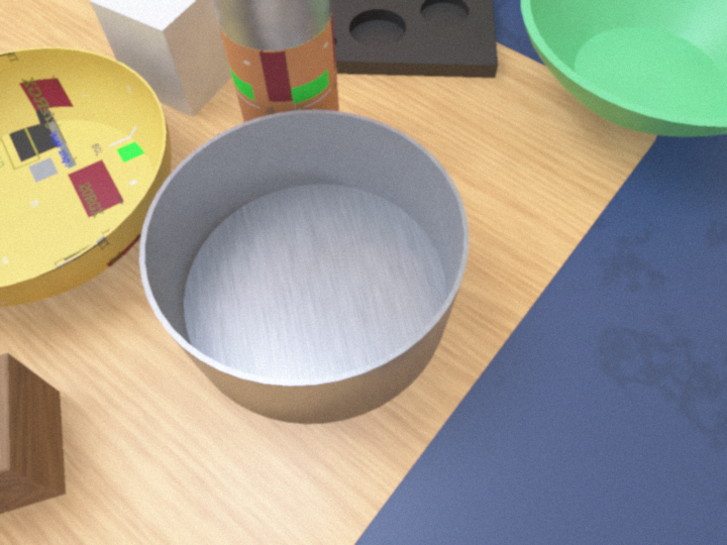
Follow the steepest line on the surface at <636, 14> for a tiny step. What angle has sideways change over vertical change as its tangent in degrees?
46
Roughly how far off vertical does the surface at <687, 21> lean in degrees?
46
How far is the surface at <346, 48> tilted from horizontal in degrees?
0
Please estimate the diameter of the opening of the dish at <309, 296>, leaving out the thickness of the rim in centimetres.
11.9
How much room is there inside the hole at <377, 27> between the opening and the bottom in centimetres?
0.8
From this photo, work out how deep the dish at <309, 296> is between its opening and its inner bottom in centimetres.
4.6
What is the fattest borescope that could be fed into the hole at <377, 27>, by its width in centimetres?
3.3
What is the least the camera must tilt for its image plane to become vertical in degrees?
60
